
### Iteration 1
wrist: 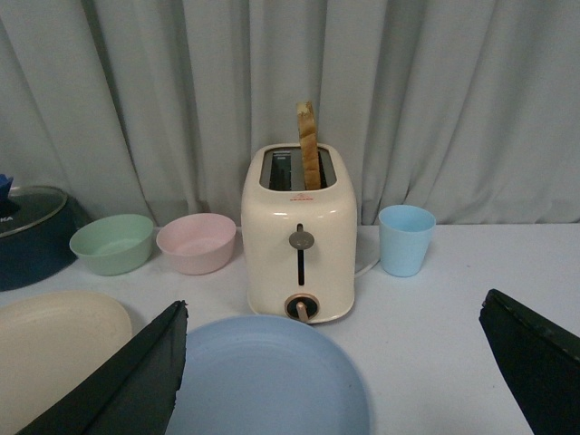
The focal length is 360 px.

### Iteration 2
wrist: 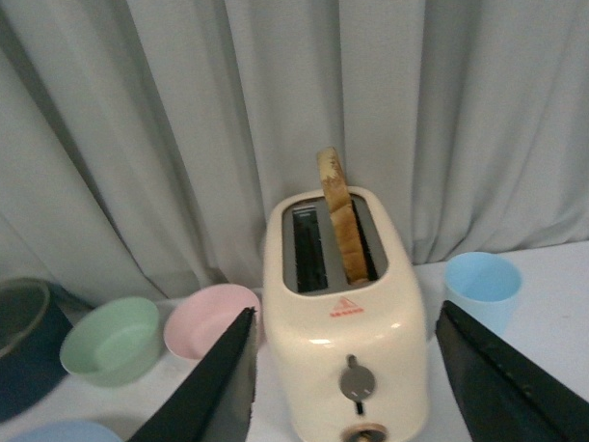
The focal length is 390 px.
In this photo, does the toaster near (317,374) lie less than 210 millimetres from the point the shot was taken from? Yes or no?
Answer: No
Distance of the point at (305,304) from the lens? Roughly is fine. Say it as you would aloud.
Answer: Two hundred ninety-six millimetres
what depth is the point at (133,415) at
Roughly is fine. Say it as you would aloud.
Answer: Four hundred twenty-six millimetres
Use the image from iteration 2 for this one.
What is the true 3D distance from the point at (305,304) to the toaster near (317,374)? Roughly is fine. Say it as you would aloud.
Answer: Fifty-two millimetres
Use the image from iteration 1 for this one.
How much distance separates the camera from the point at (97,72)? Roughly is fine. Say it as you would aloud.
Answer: Four hundred sixty-nine millimetres
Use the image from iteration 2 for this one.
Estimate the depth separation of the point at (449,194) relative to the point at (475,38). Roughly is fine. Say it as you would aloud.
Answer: Ninety-six millimetres
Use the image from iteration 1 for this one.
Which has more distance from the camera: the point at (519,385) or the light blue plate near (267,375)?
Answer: The light blue plate near (267,375)
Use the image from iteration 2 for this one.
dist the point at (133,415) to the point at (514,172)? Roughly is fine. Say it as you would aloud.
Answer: Five hundred two millimetres
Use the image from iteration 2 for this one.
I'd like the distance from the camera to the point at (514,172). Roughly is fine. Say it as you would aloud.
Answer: Four hundred seventeen millimetres
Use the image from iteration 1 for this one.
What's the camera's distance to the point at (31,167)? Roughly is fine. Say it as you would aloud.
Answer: Five hundred sixty millimetres
